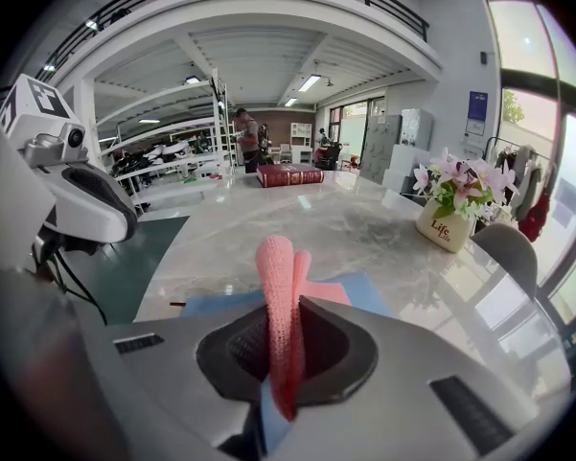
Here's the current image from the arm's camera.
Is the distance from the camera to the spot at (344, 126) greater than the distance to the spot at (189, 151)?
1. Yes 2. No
1
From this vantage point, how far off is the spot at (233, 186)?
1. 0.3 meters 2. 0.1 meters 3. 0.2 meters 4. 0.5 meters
4
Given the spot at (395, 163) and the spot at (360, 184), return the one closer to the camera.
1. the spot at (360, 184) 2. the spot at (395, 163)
1
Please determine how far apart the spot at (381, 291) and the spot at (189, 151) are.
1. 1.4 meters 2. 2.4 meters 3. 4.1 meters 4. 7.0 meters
2
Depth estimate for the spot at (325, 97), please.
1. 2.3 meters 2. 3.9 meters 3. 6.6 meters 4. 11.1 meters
2
